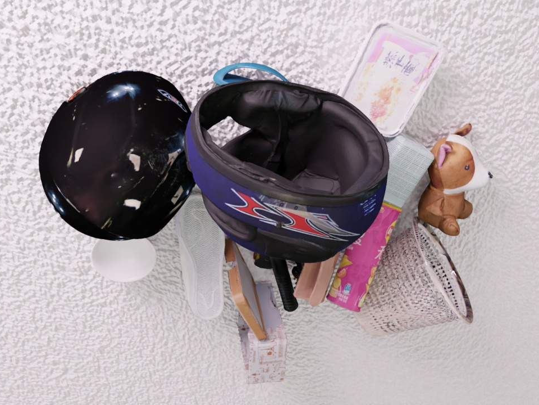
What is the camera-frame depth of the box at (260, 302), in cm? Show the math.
Edges: (229, 239), (256, 384)
Physical size across the line of sight ≈ 29.3 cm
Size in pixels = sqrt((256 - 229)^2 + (384 - 239)^2) = 147 px
Focal length ≈ 520 px
Depth = focal length * physical size / size in pixels = 520 * 29.3 / 147 = 103.6 cm
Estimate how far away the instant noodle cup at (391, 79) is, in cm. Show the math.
Edges: (435, 41), (383, 136)
Physical size across the line of sight ≈ 18.0 cm
Size in pixels = sqrt((435 - 383)^2 + (136 - 41)^2) = 108 px
Depth = focal length * physical size / size in pixels = 520 * 18.0 / 108 = 86.7 cm
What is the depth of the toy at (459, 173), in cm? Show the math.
Edges: (471, 124), (418, 217)
Physical size across the line of sight ≈ 20.0 cm
Size in pixels = sqrt((471 - 418)^2 + (217 - 124)^2) = 107 px
Depth = focal length * physical size / size in pixels = 520 * 20.0 / 107 = 97.2 cm
